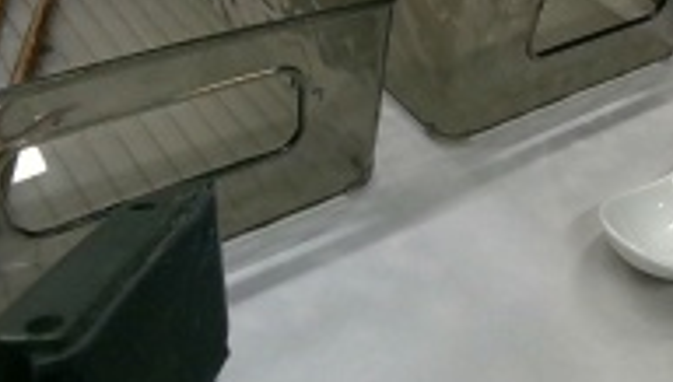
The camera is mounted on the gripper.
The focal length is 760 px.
1. which one closer to camera, point (194, 324) or point (296, 278)? Tell me briefly.
The closer one is point (194, 324).
2. nearer the camera? point (292, 1) or point (450, 369)
Tell me briefly.
Pretty sure it's point (450, 369).
3. Along the viewing direction, how far away is point (257, 43)? Tell me briefly.
About 20.6 cm from the camera.
4. Kindly provide the distance between point (292, 1) and point (257, 43). Tell me briefly.
~8.4 cm
